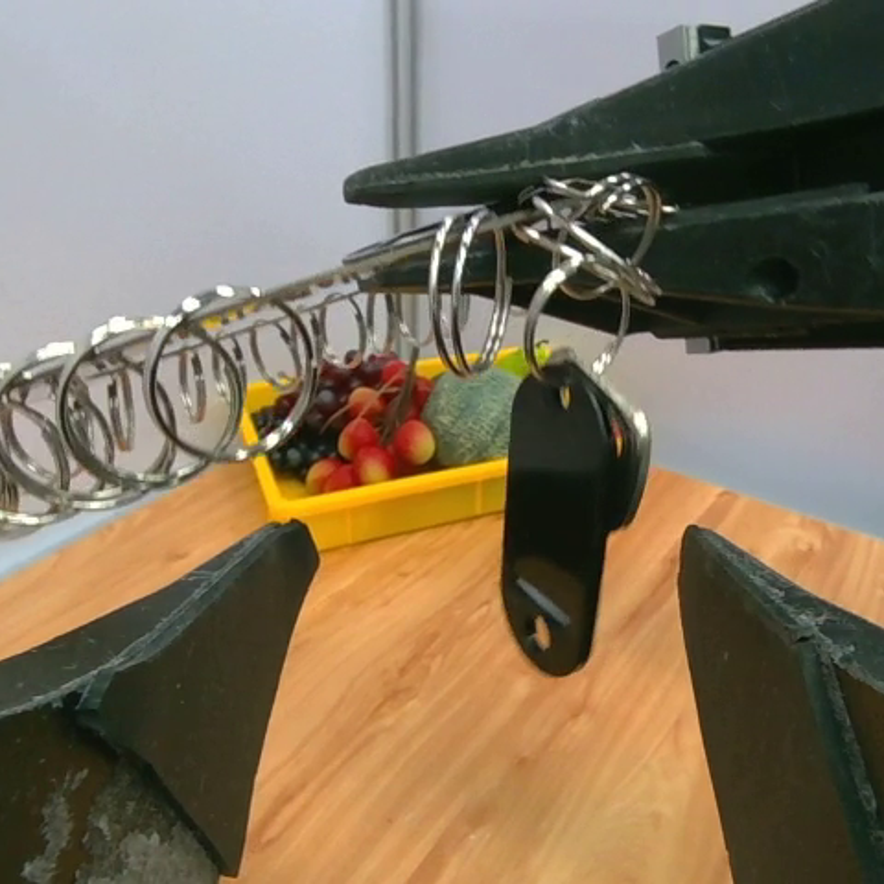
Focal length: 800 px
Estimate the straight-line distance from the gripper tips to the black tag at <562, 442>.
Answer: 4.0 centimeters
